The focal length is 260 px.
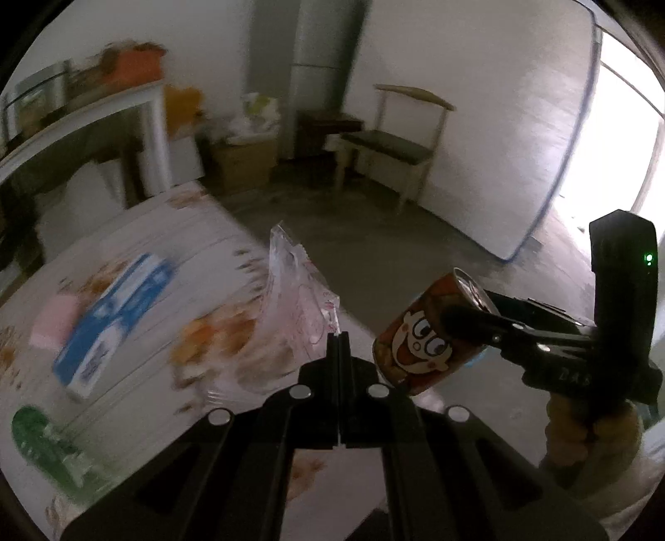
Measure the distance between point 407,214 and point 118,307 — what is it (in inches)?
56.76

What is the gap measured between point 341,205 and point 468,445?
139.9 centimetres

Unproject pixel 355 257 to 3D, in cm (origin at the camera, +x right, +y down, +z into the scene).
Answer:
(9.8, -10.4, 107.7)

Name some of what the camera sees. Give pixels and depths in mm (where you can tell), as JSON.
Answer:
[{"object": "red drink can", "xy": [416, 341], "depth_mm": 161}, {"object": "pink block", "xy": [54, 325]}, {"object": "flower-patterned cloth", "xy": [166, 233], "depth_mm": 336}, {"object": "white desk", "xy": [83, 121]}, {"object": "chair", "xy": [399, 142], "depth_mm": 1100}, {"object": "clear plastic wrapper", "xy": [295, 300]}]

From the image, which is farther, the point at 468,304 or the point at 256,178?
the point at 256,178

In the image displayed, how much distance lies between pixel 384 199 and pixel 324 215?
457 millimetres

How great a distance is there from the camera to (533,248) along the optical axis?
146.3cm

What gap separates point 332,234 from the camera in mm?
1165

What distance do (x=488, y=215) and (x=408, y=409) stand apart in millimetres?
1451

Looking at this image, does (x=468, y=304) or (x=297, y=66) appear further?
(x=297, y=66)

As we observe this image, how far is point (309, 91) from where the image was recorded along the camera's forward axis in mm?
1345

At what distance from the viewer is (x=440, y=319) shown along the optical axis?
0.491 ft

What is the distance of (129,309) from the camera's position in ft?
0.71

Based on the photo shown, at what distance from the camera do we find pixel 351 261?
1060mm

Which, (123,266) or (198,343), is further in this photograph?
(123,266)

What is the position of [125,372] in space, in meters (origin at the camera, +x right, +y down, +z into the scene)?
(-0.209, 0.091, 0.188)

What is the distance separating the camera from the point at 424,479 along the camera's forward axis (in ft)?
0.14

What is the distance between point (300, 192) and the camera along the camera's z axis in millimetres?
1420
